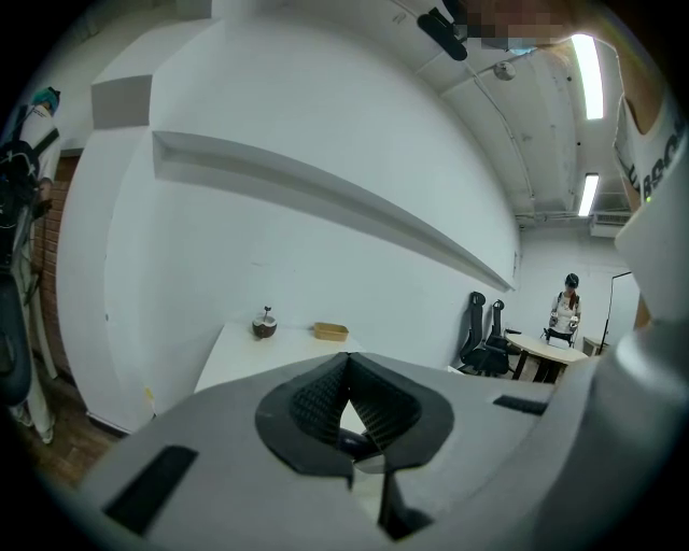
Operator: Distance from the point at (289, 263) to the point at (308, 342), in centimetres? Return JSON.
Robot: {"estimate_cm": 38.2}
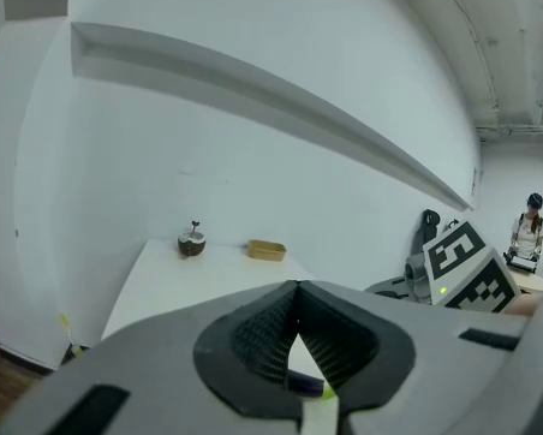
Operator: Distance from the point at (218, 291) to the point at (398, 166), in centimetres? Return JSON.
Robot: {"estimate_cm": 148.2}
